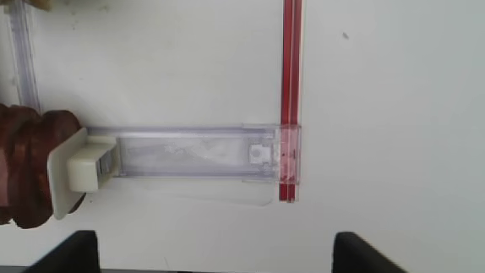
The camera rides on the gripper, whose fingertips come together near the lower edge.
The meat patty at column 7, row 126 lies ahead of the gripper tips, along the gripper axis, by 11.3cm.
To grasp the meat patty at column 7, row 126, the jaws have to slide left.
